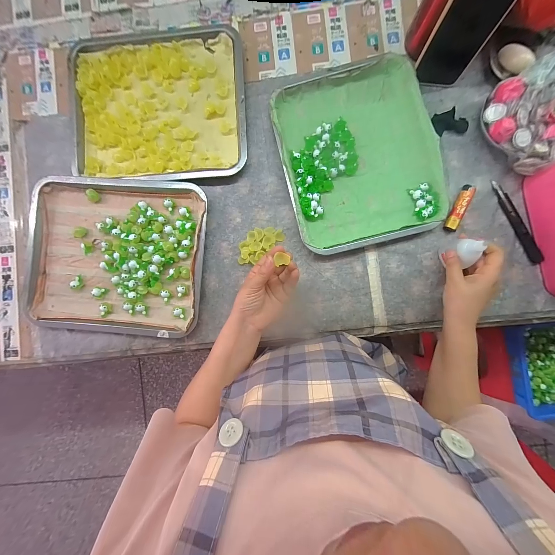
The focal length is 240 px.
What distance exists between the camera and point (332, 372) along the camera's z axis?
273 millimetres

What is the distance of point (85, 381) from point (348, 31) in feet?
5.359

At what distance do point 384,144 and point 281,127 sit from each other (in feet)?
0.587

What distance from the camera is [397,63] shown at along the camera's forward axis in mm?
387

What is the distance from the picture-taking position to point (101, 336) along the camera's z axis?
0.420 m

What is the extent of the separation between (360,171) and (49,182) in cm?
54.0

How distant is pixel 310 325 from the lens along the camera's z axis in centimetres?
40.1

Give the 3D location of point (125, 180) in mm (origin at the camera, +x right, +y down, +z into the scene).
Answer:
(-264, -168, 408)

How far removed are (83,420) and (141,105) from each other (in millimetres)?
1461

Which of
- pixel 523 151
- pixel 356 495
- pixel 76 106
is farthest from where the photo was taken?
pixel 76 106

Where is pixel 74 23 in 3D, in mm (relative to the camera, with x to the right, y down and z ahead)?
(-371, -466, 431)

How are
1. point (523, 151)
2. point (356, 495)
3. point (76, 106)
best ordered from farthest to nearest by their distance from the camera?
point (76, 106), point (523, 151), point (356, 495)

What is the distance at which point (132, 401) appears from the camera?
1163mm

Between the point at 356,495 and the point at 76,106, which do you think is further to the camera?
the point at 76,106

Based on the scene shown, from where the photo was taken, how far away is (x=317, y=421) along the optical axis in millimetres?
214

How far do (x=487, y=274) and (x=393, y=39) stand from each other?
0.426 metres

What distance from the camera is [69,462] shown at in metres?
1.145

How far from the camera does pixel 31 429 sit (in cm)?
120.8

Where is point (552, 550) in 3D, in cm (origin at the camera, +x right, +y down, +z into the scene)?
(16.6, 16.5, 14.2)

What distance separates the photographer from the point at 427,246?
39.5cm

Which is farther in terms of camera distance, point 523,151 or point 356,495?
point 523,151

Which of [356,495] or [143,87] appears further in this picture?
[143,87]

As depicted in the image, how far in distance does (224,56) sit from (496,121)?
0.459 meters
